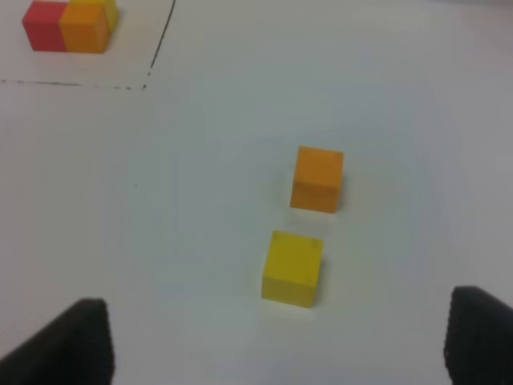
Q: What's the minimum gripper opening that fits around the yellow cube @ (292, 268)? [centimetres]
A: 4 cm
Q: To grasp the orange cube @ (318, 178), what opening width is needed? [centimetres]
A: 4 cm
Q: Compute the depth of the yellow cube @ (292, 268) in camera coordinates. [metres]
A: 0.36 m
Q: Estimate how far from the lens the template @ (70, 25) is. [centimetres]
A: 56 cm
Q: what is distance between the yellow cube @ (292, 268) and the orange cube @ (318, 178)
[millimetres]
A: 90 mm
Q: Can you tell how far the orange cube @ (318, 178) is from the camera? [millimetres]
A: 416 mm
